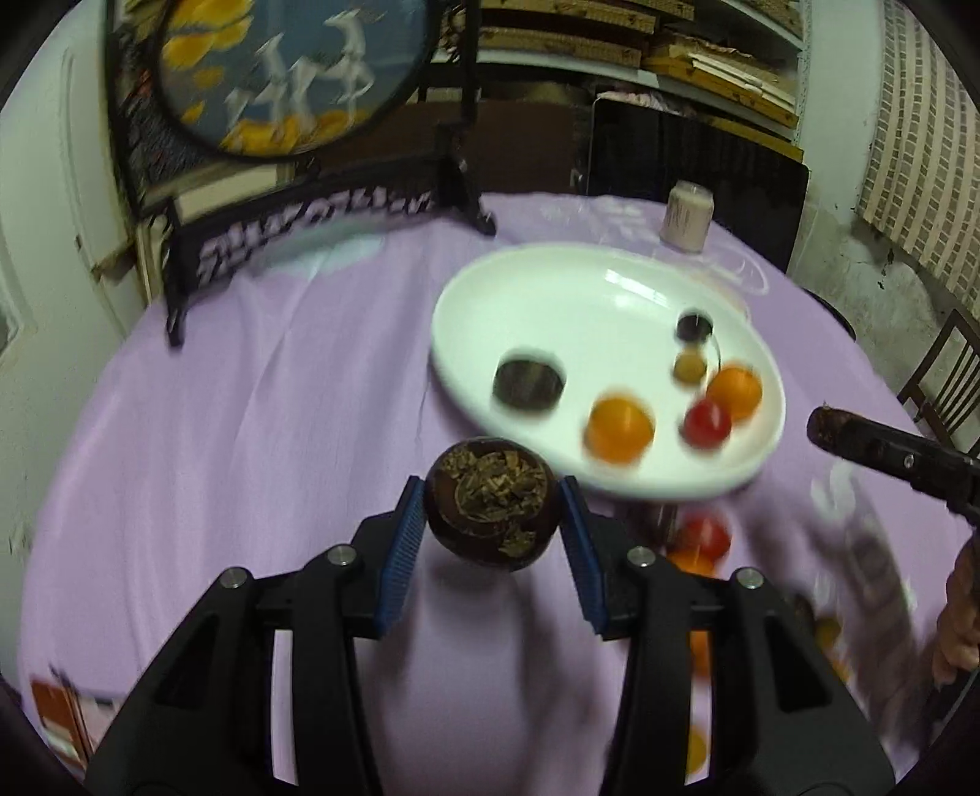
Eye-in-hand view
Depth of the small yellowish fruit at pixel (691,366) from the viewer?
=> roughly 23.4 centimeters
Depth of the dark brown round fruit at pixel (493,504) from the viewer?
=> roughly 10.3 centimeters
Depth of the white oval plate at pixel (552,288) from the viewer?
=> roughly 31.4 centimeters
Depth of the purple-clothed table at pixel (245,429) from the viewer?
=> roughly 20.5 centimeters
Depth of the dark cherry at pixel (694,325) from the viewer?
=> roughly 26.6 centimeters
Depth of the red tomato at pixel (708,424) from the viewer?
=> roughly 18.7 centimeters
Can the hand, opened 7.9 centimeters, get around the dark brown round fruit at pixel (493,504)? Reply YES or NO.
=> YES
